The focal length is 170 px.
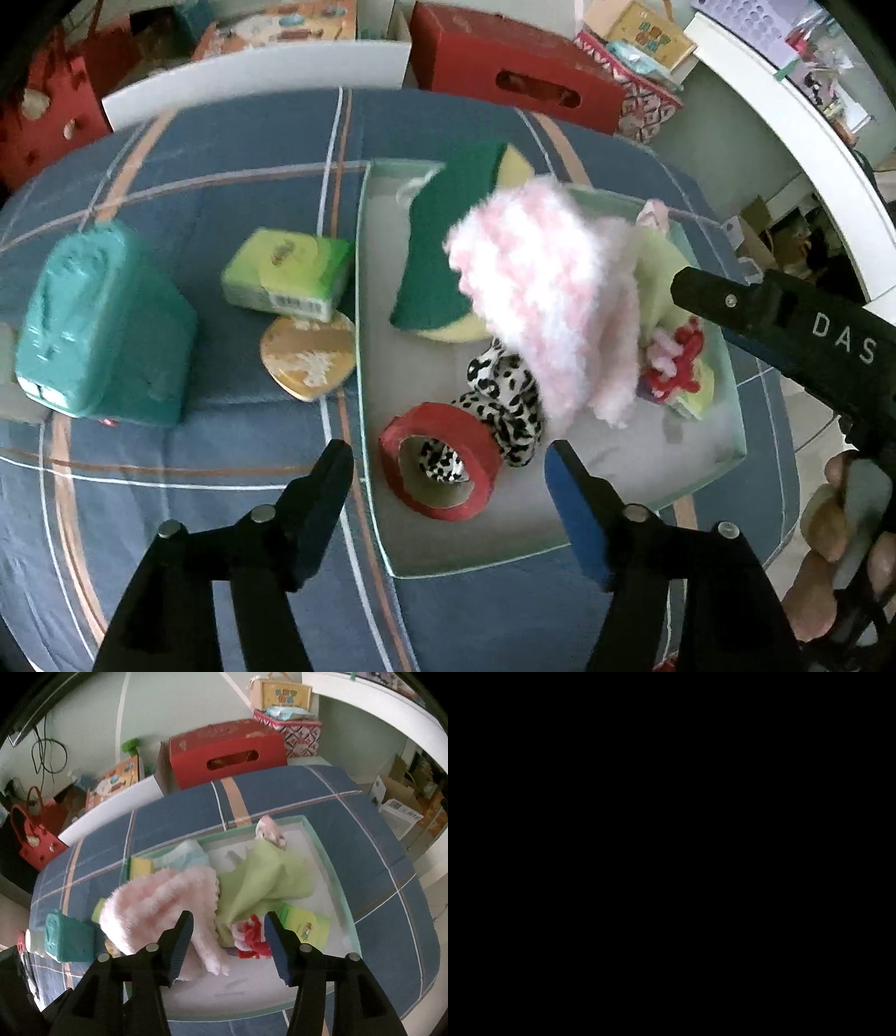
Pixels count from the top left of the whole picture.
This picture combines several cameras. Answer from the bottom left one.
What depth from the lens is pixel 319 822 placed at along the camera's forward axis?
254 mm

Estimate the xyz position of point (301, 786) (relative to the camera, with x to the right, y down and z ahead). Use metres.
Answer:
(0.155, -0.174, 0.303)

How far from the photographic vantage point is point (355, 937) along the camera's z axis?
0.149 m

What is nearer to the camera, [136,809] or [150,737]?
[136,809]

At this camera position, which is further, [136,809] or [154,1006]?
[136,809]

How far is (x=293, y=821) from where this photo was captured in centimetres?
23.4

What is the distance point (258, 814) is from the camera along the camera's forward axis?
11.12 inches

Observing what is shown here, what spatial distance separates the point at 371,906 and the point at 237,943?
0.653 feet

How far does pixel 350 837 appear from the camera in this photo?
230 millimetres

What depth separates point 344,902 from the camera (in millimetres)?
169

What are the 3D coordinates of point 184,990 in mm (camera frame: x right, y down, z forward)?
(-54, 156, 178)

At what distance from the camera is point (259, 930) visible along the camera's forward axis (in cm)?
13.8

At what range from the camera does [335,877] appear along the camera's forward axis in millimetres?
184

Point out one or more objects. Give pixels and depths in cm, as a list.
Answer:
- sock (168, 905): 14.4 cm
- light green cloth (263, 874): 17.2 cm

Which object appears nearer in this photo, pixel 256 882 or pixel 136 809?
pixel 256 882

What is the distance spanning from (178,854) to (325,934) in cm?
20.6

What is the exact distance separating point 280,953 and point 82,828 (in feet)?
1.916

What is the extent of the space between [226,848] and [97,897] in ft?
0.875
